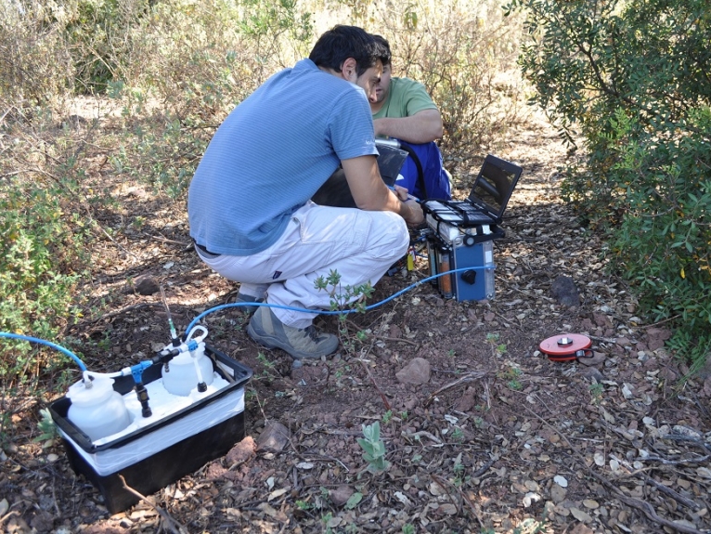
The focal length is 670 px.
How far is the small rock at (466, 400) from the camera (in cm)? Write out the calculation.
Edges: (474, 387), (455, 410)
Actual size ~ 11.5 cm
Apparent size = sqrt((474 - 455)**2 + (410 - 387)**2) = 30 px
Distance = focal length * actual size / apparent size = 670 * 11.5 / 30 = 256.8 cm
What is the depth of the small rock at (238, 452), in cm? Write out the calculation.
Edges: (226, 462), (254, 442)
Actual size ~ 12.4 cm
Apparent size = sqrt((254 - 226)**2 + (462 - 442)**2) = 34 px
Distance = focal length * actual size / apparent size = 670 * 12.4 / 34 = 244.4 cm
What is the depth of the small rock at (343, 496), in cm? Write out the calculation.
Edges: (328, 491), (354, 491)
Actual size ~ 8.5 cm
Apparent size = 354 - 328 = 26 px
Distance = focal length * actual size / apparent size = 670 * 8.5 / 26 = 219.0 cm
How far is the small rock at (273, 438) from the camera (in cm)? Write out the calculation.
Edges: (258, 437), (290, 437)
Actual size ~ 11.5 cm
Apparent size = 290 - 258 = 32 px
Distance = focal length * actual size / apparent size = 670 * 11.5 / 32 = 240.8 cm
